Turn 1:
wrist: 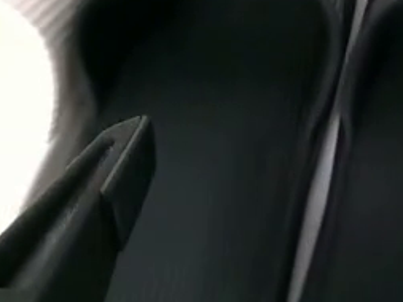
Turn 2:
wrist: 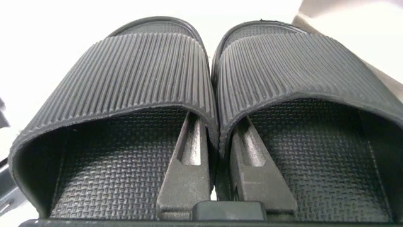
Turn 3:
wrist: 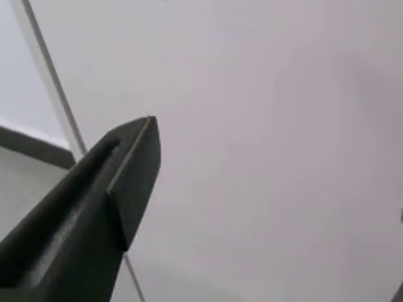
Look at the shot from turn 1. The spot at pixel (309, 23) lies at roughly 0.203 m from the camera.
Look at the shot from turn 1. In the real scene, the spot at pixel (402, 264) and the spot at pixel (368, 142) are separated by 0.048 m, point to point.
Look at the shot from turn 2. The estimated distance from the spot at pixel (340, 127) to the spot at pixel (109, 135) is 0.121 m.
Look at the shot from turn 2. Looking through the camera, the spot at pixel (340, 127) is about 0.108 m away.
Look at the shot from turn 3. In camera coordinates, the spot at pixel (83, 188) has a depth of 0.109 m.
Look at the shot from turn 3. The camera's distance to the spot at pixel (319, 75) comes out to 0.276 m.
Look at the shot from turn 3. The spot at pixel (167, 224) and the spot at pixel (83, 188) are 0.377 m apart.
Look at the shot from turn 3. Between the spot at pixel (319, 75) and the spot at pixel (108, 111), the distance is 0.165 m.
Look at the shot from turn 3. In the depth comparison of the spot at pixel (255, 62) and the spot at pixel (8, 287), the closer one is the spot at pixel (8, 287).
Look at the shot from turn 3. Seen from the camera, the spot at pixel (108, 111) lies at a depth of 0.383 m.
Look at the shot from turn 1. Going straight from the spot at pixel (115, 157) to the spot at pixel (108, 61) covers 0.119 m.
